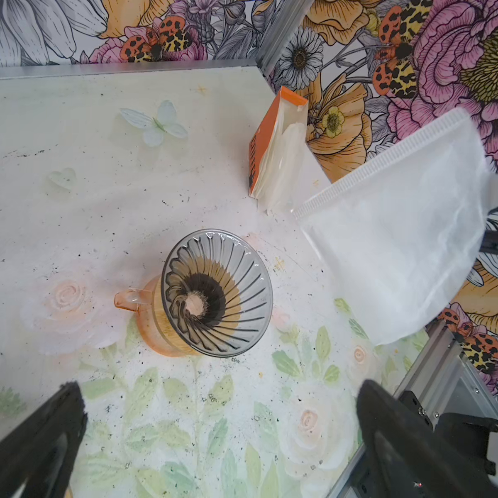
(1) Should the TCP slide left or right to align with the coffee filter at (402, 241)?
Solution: I'd say right.
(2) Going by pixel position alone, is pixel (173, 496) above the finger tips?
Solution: No.
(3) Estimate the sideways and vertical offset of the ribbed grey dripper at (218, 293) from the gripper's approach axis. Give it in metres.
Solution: Shift 0.002 m to the left and 0.104 m down.
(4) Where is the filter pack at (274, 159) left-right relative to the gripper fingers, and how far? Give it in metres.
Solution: 0.092 m to the right, approximately.
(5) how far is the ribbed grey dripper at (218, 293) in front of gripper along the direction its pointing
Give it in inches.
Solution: Close to 7.7 in.
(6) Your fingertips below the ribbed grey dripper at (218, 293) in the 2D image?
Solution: Yes.
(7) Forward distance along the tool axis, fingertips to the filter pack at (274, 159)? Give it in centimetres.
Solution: 41.4 cm.
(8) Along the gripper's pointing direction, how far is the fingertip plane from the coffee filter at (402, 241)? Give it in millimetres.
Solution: About 100 mm.
